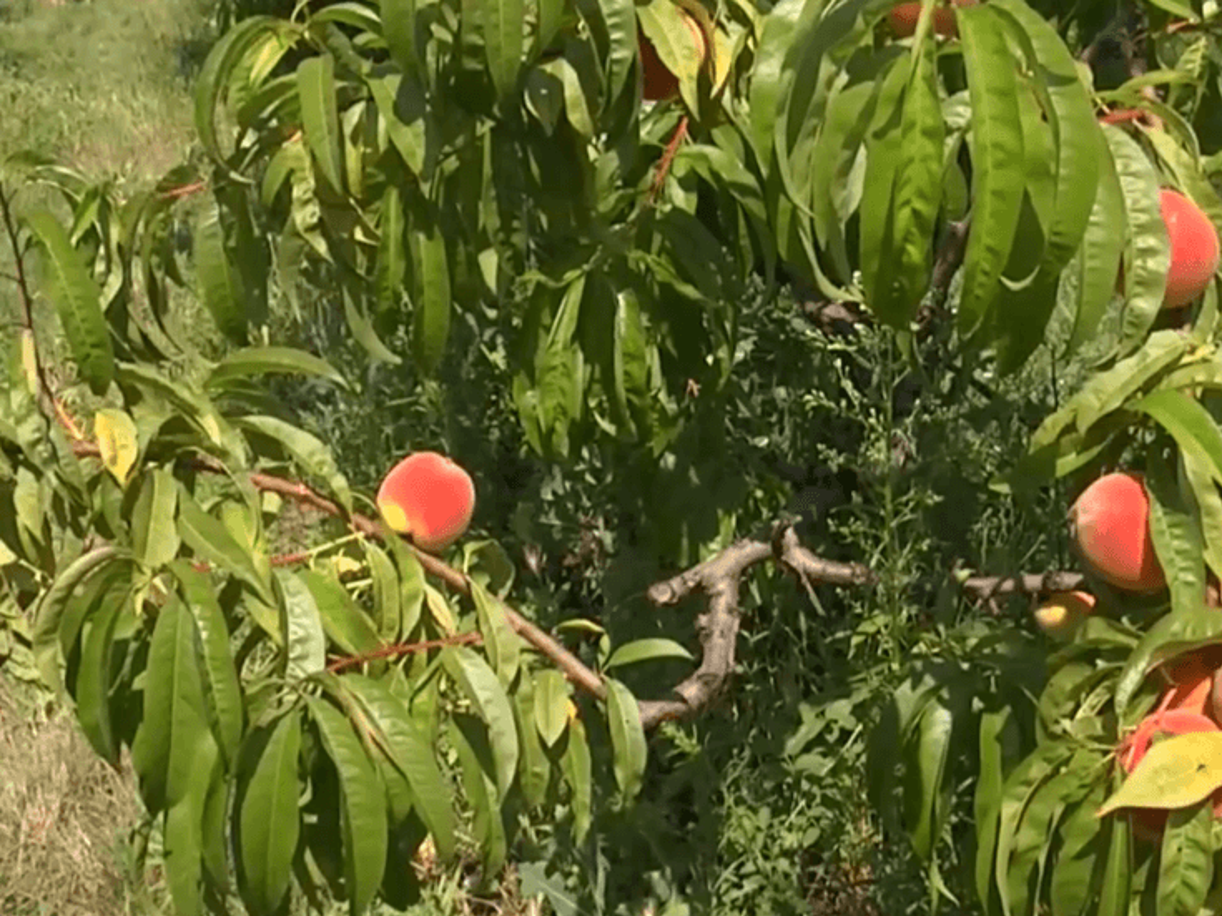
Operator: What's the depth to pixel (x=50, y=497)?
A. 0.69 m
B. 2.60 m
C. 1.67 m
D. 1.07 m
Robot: C. 1.67 m
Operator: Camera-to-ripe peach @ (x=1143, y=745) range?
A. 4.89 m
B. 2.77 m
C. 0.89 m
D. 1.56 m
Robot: D. 1.56 m
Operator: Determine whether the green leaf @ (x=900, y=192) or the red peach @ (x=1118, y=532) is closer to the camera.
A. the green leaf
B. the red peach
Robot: A. the green leaf
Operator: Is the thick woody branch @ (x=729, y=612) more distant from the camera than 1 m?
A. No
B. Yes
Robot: B. Yes
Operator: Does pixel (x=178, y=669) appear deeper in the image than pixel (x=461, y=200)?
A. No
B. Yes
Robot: A. No
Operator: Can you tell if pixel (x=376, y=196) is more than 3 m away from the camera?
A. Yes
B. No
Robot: B. No
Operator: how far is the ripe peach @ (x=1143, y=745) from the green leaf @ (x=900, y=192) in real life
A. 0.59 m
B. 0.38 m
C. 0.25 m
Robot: B. 0.38 m
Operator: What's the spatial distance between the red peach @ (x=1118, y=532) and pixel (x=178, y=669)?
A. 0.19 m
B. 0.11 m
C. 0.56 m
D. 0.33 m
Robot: C. 0.56 m
